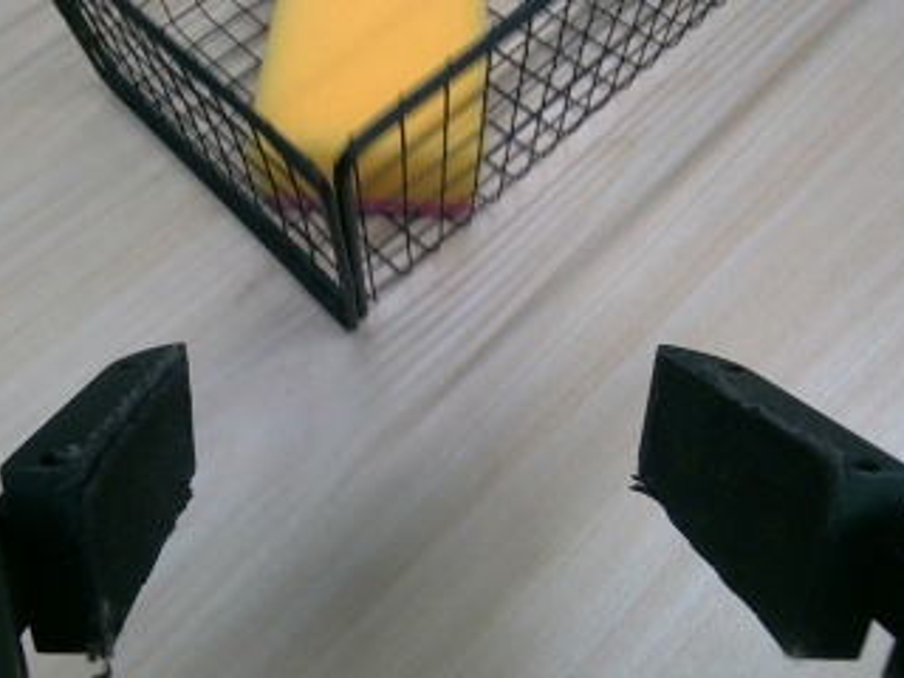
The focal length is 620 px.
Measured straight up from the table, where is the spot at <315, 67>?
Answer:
0.036 meters
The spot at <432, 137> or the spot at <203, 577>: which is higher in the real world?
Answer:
The spot at <432, 137>
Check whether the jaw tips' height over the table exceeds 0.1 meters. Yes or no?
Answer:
No
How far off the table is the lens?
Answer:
0.178 meters
